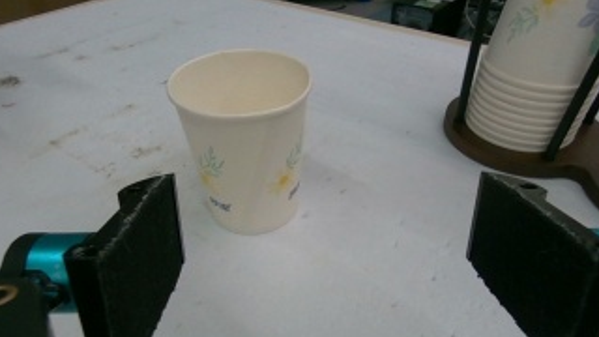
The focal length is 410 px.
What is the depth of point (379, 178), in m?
0.266
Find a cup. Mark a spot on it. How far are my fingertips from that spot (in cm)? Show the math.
Where the fingertips would meet: pixel (325, 251), depth: about 11.2 cm
Cup: pixel (242, 137), depth: about 17.8 cm
Ahead = object depth - fingertip depth = 17.8 - 11.2 = 6.6 cm
Right of the fingertips: about -3.1 cm
Down from the fingertips: about -4.5 cm
Total distance = sqrt(ahead^2 + right^2 + down^2) = sqrt(6.6^2 + (-3.1)^2 + (-4.5)^2) = 8.6 cm
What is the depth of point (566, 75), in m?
0.227
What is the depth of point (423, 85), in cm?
36.0
